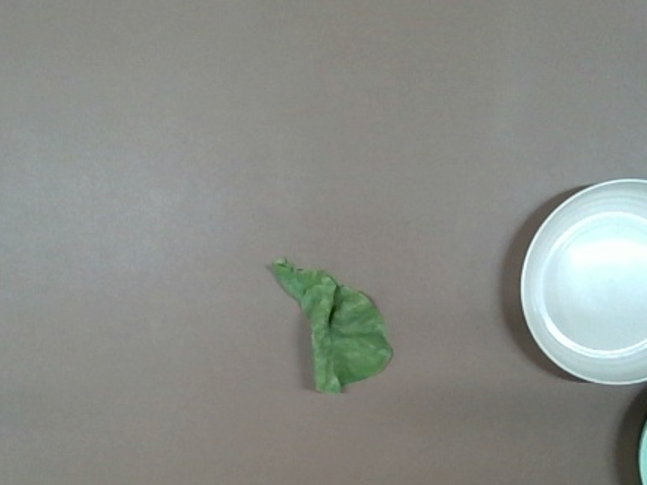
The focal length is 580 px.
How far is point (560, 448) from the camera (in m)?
0.60
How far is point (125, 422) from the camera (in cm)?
59.9
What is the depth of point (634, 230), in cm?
56.9
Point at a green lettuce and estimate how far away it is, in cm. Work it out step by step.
Position in the image: (343, 331)
Edges: (317, 270), (359, 380)
Size in pixels = √((359 - 317)² + (380 - 270)²) = 118 px
Physical size ≈ 11.7 cm
Depth = focal length · physical size / size in pixels = 580 · 11.7 / 118 = 57.5 cm
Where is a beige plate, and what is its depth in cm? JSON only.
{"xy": [623, 280], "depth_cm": 57.5}
